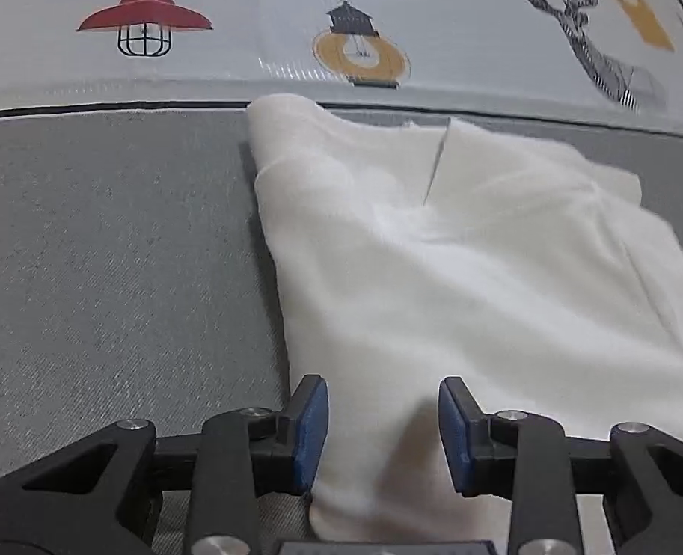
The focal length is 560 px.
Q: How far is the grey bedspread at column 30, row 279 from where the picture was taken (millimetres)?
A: Maybe 202mm.
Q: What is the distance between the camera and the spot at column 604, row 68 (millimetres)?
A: 422mm from the camera.
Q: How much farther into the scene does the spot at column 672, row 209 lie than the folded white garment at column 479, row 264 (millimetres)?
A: Estimated 152mm.
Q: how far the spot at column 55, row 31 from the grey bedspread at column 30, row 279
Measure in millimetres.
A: ~148mm
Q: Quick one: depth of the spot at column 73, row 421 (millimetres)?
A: The depth is 186mm.
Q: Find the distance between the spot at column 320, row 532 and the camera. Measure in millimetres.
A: Somewhere near 164mm.
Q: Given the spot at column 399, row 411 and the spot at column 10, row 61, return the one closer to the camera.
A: Pretty sure it's the spot at column 399, row 411.
